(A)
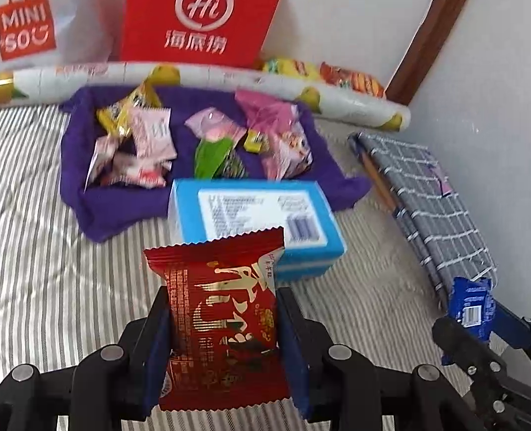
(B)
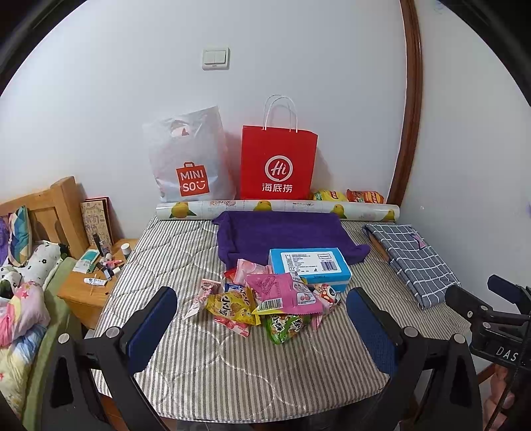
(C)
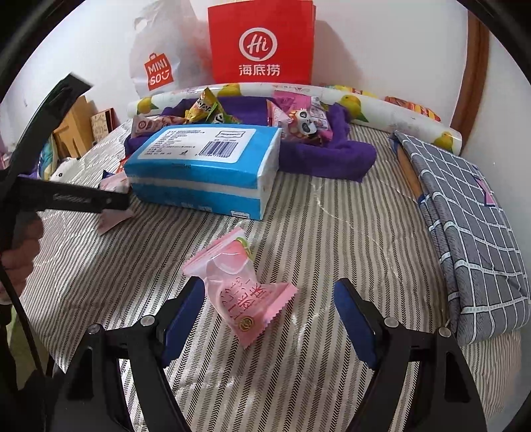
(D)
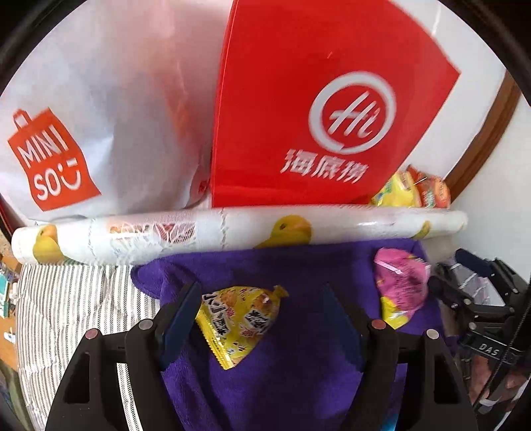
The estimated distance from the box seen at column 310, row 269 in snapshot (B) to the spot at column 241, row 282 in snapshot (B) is 5.2 in.
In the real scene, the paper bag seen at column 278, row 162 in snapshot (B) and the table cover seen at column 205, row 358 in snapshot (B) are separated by 20.9 in, point to point.
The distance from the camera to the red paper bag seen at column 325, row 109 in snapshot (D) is 5.3 in.
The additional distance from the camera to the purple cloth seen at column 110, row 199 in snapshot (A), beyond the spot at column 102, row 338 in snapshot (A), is 1.8 in.
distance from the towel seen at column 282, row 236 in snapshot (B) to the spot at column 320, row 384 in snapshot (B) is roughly 15.6 in
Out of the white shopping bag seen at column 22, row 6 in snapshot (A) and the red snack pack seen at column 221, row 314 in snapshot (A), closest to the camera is the red snack pack.
